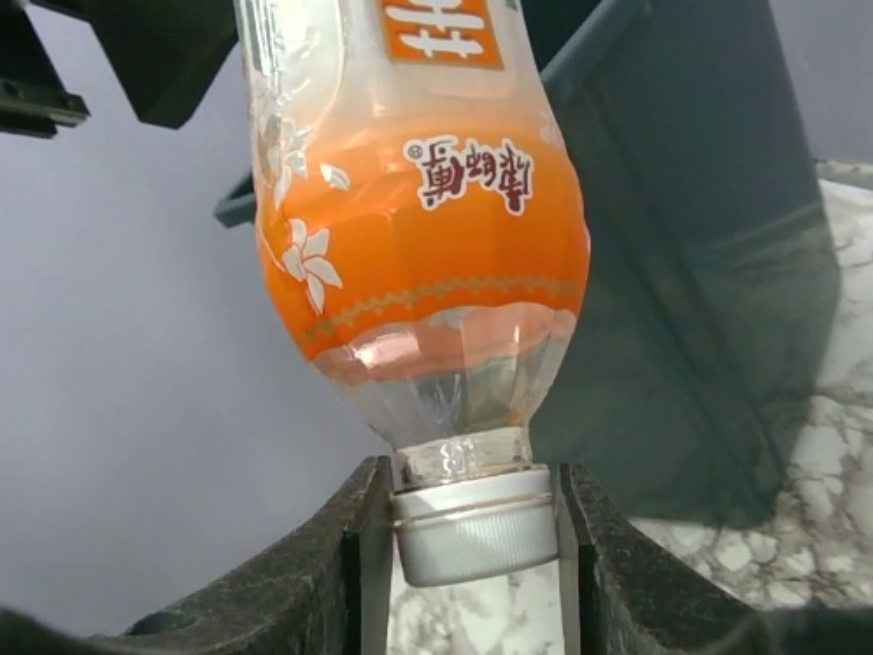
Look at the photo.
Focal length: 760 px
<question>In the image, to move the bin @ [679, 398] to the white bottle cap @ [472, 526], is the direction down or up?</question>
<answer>Down</answer>
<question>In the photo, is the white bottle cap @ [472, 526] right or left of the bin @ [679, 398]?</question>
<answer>Left</answer>
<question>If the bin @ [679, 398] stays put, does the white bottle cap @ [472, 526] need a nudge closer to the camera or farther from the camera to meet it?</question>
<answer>Farther</answer>
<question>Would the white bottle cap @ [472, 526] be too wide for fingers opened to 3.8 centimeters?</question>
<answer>No</answer>
